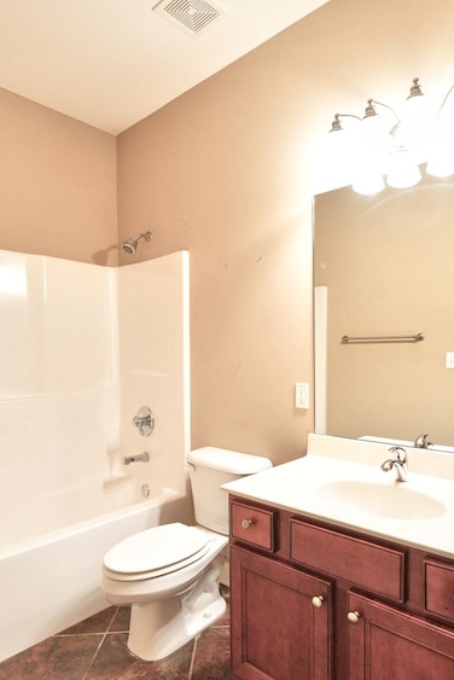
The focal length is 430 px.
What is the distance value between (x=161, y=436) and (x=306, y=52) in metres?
2.09

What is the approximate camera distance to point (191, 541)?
1.83m

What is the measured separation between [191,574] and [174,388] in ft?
3.41

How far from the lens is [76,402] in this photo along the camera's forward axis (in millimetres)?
2727

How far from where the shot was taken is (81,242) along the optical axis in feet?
9.64

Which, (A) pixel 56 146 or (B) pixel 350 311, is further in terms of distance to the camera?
(A) pixel 56 146

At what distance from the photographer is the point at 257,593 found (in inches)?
52.6

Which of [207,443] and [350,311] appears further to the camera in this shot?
[207,443]

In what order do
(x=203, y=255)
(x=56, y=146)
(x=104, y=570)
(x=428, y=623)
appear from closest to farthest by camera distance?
(x=428, y=623) → (x=104, y=570) → (x=203, y=255) → (x=56, y=146)

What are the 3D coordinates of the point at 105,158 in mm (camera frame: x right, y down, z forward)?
(-767, -1178, 3056)

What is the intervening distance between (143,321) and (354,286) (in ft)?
4.73

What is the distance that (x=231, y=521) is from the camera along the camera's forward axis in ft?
4.70

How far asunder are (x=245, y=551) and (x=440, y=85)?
1.76m

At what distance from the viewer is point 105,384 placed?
2865 mm

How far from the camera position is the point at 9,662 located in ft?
5.98

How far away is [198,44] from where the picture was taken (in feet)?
7.17

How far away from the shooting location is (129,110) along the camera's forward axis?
9.16 feet

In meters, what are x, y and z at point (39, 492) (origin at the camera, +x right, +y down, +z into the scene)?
(-1.04, 0.87, 2.54)

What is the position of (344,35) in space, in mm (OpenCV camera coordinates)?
(503, -1254, 1817)

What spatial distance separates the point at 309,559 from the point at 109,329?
2.10 meters

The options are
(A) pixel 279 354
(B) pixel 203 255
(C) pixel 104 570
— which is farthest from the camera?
(B) pixel 203 255

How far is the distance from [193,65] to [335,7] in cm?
79

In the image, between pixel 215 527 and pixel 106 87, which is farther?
pixel 106 87
